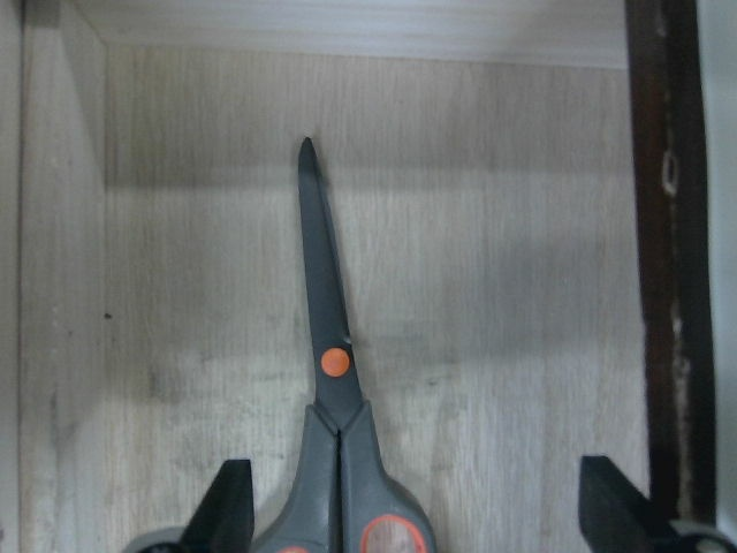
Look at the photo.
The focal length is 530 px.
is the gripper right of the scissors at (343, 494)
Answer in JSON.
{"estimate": true}
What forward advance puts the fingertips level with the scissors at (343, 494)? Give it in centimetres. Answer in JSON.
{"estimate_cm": 2.4}
